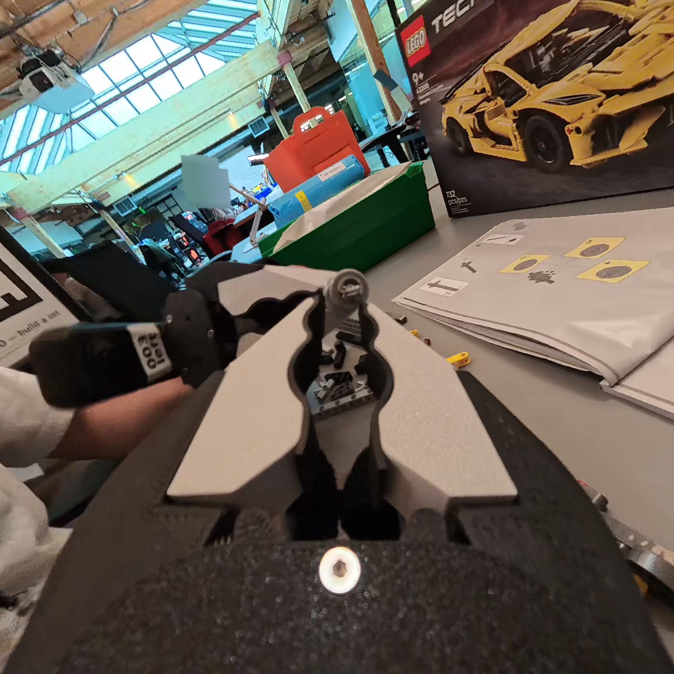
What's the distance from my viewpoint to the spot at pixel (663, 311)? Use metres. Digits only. 0.20
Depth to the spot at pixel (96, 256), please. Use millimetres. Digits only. 1342
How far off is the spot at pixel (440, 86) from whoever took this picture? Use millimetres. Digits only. 434
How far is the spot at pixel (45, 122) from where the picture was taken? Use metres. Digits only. 5.11
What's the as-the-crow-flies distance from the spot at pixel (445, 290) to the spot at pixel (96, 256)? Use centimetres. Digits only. 147
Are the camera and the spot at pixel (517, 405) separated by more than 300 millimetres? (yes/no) no
